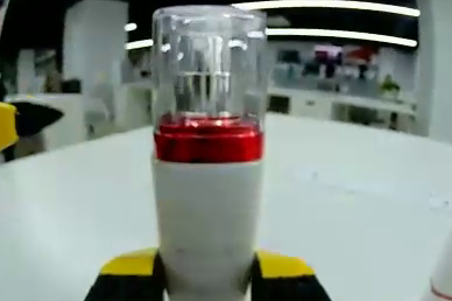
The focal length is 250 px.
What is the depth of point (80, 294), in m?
0.139
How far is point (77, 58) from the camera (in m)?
3.799
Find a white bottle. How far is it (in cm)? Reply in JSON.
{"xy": [211, 74], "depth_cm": 7.6}
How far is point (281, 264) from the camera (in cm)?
8.7
